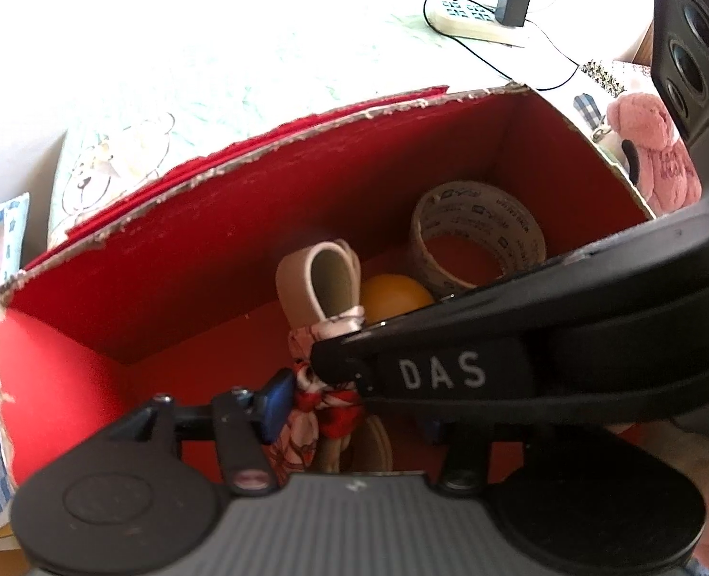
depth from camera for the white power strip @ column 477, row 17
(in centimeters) 40.6
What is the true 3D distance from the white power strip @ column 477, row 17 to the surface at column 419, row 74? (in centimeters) 19.7
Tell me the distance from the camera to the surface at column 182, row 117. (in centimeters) 33.7
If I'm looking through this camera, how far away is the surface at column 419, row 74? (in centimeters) 36.9
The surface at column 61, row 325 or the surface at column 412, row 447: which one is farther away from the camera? surface at column 412, row 447
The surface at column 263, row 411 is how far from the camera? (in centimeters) 10.0
